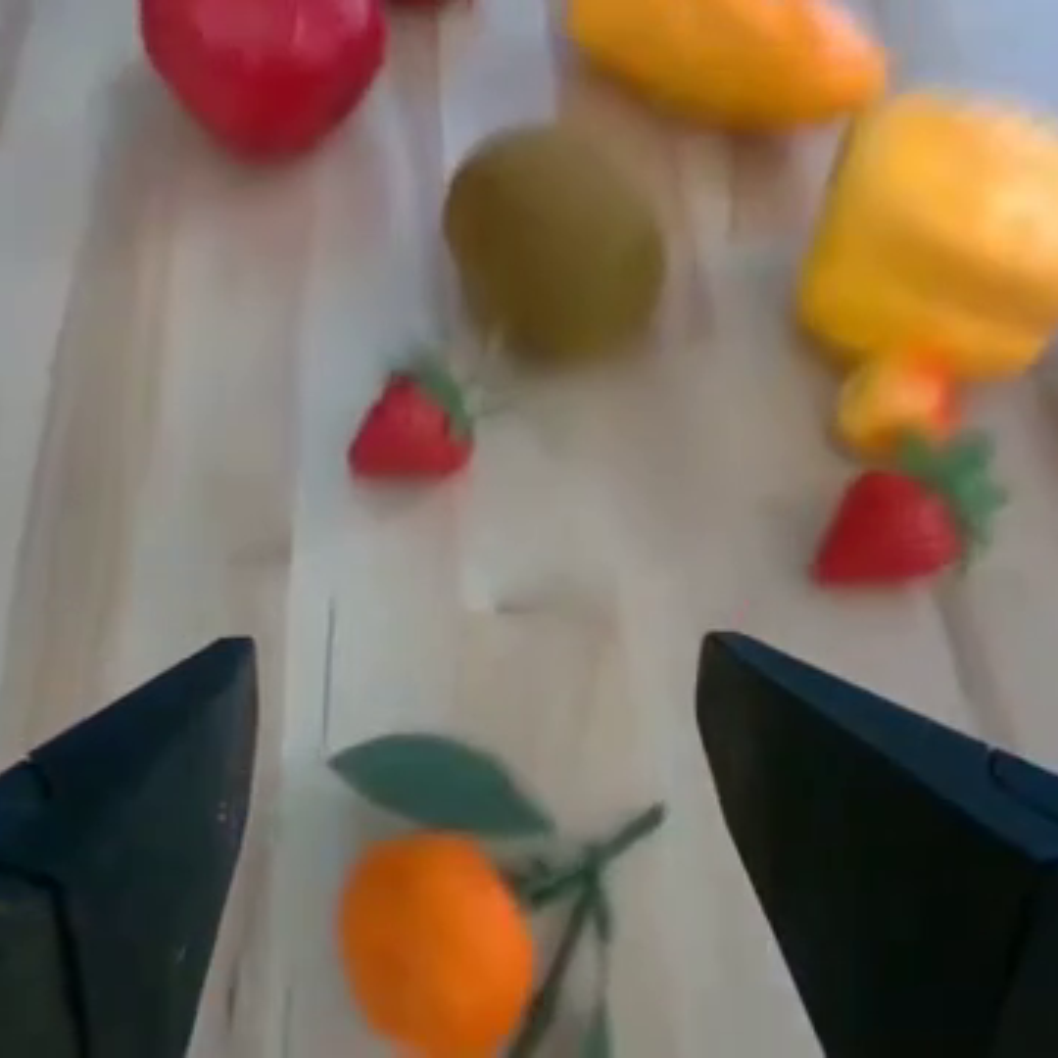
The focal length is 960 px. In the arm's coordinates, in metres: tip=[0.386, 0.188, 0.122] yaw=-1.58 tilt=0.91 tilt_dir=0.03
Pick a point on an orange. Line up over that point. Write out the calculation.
Orange: at (436, 941)
Where the gripper would land: (485, 865)
Gap right in the image ~ -0.010 m
Gap up in the image ~ -0.014 m
Image right, in the arm's axes = (cos(yaw), sin(yaw)) = (cos(-1.58), sin(-1.58)) = (-0.009, -1.000)
Image up, in the arm's axes = (-sin(yaw), cos(yaw)) = (1.000, -0.009)
Move = gap right * image right + gap up * image up = -0.010 * (-0.009, -1.000) + (-0.014) * (1.000, -0.009) = (-0.014, 0.010) m
New position = tip + move = (0.386, 0.188) + (-0.014, 0.010) = (0.372, 0.198) m
Length of the move = sqrt((-0.014)**2 + 0.010**2) = 0.017 m
Lined up before the move (within 0.02 m)? 0.017 < 0.02, so yes
